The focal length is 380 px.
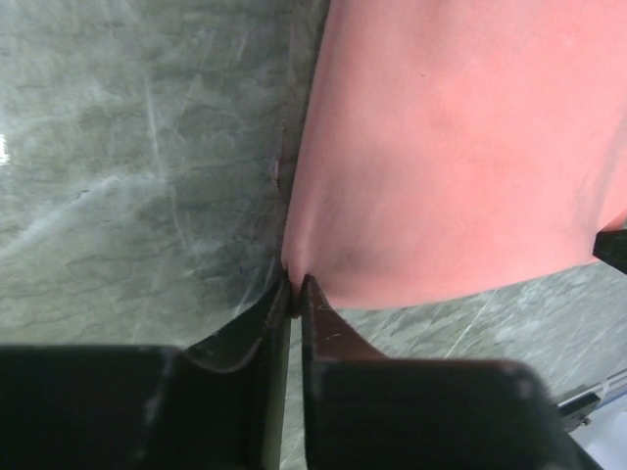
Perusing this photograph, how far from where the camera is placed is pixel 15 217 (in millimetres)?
100

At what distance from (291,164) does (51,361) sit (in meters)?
0.100

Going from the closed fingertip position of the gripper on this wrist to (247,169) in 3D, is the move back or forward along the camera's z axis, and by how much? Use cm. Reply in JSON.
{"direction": "back", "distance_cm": 2.9}

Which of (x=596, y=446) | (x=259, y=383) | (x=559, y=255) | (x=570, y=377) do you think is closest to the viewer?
(x=259, y=383)

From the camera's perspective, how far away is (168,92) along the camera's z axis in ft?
0.325

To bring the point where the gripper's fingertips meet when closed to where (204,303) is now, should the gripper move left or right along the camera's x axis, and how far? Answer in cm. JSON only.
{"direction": "left", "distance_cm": 3.4}

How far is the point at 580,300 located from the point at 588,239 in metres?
0.094

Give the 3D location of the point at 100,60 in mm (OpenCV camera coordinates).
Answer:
(-50, -42, 90)

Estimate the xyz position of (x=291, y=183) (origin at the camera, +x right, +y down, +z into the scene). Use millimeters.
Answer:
(-7, -18, 130)

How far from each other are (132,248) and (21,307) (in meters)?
0.037

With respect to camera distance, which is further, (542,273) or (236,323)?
(542,273)

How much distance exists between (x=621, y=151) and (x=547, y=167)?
55 millimetres

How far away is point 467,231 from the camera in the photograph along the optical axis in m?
0.175

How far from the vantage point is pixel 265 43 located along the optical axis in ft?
0.337

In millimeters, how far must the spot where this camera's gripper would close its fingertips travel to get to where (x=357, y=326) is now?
55

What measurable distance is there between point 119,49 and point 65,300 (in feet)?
0.251

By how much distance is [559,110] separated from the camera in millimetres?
157

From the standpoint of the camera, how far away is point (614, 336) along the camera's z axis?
38.8 cm

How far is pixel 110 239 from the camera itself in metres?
0.114

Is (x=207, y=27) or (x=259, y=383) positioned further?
(x=207, y=27)

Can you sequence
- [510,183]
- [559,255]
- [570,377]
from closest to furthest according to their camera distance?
[510,183] → [559,255] → [570,377]

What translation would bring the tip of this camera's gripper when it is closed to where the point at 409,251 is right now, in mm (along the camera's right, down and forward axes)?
(48, -12, 16)

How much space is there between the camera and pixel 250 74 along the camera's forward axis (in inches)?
4.15

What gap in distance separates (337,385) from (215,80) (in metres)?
0.094

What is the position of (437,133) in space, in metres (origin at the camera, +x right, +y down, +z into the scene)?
(0.045, -0.038, 0.138)

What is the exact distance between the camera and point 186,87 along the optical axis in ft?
0.329

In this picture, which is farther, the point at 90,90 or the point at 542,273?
the point at 542,273
